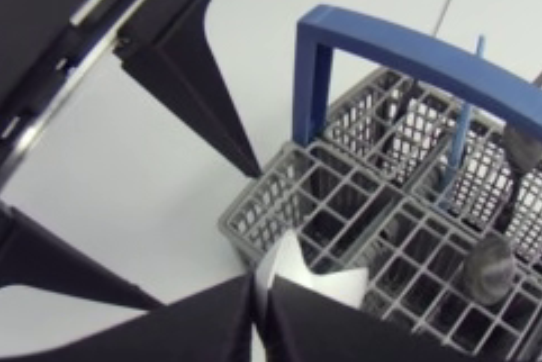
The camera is 34.1 cm above the tabletop.
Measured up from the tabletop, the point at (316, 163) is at 12.4 cm.
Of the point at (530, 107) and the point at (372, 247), the point at (372, 247) is lower.
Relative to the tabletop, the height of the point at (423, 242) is 11.8 cm.
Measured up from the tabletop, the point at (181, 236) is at 0.0 cm.
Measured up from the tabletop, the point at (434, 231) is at 12.3 cm.
